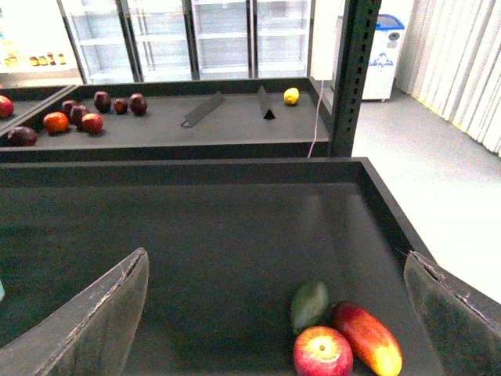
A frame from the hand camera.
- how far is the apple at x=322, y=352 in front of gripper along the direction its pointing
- Approx. 175 millimetres.
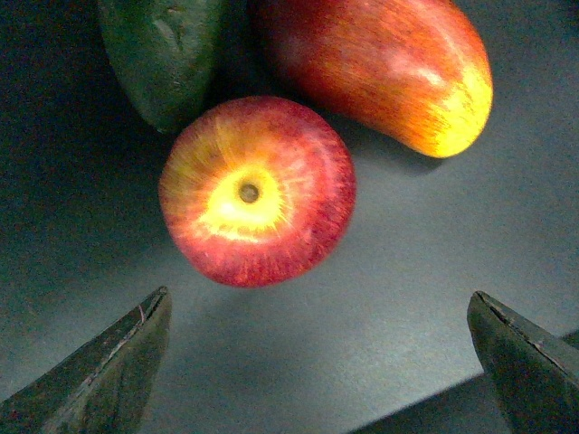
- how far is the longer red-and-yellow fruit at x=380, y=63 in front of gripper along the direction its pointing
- Approx. 80 millimetres.
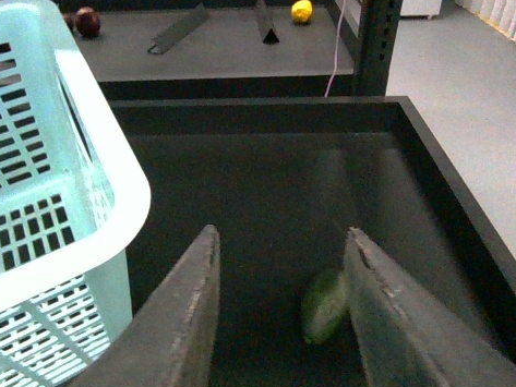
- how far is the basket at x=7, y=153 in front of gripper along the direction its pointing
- Approx. 273 millimetres.
